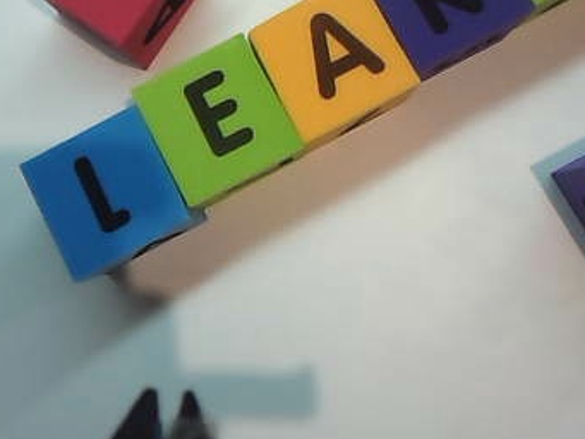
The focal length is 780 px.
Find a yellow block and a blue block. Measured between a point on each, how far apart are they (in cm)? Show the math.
Yellow block: at (333, 57), depth ≈ 29.3 cm
Blue block: at (108, 198), depth ≈ 29.3 cm
Difference in the image plane ≈ 10.0 cm
Depth difference = 29.3 − 29.3 = 0.0 cm
Straight-line distance = √(difference in the image plane² + depth difference²) = √(10.0² + 0.0²) = 10.0 cm
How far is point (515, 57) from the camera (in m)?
0.338
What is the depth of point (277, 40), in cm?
29.5
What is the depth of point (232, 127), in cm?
29.3
